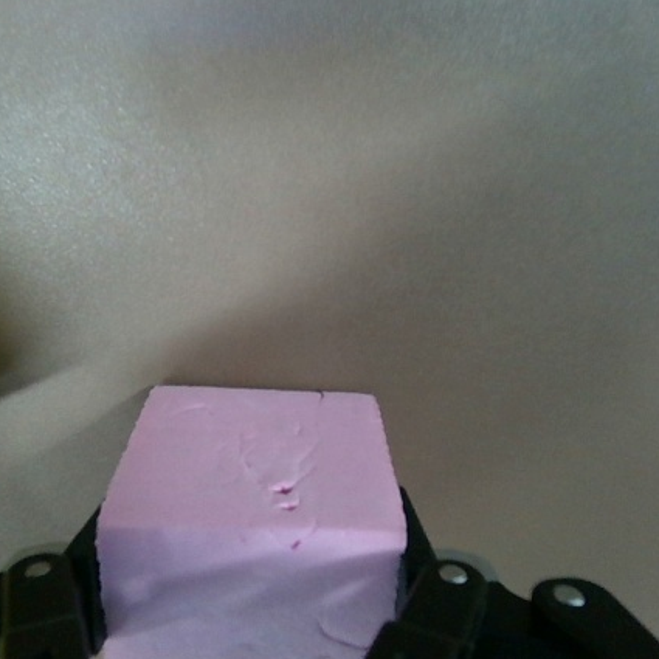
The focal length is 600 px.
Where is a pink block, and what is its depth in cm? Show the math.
Location: (253, 529)
Opposite edges: (100, 527), (405, 527)
Size in pixels = 405 - 100 = 305 px
True size ≈ 6.0 cm
Depth = focal length · true size / size in pixels = 600 · 6.0 / 305 = 11.8 cm
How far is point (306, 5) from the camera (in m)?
0.14
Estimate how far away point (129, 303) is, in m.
0.17
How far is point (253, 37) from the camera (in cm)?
14.7
